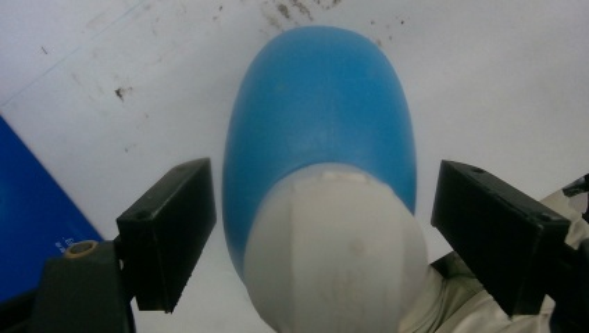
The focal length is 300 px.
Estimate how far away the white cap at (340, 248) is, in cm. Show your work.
True size ≈ 2.9 cm
Endpoints: (247, 248), (424, 248)
Apparent size = 424 − 247 = 177 px
Distance from the camera = focal length × true size / apparent size = 300 × 2.9 / 177 = 4.9 cm
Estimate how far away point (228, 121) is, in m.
0.23
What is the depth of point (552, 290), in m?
0.07
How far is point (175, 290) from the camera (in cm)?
7.8
